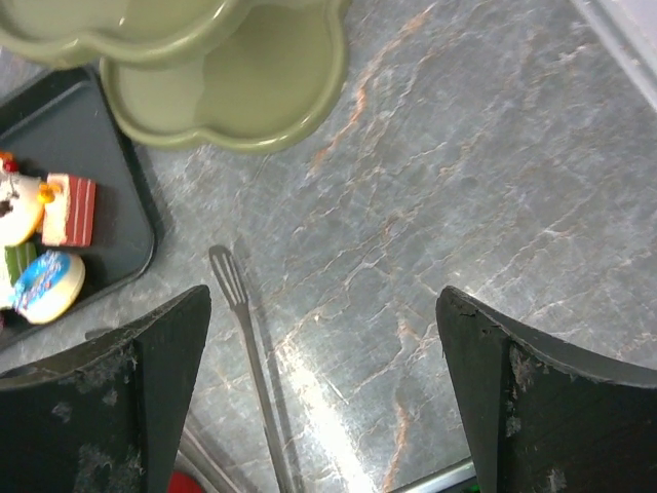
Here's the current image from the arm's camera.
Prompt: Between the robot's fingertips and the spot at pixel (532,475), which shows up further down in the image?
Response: the spot at pixel (532,475)

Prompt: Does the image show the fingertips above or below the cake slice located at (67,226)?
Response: below

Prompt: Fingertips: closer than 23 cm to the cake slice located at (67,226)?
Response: no

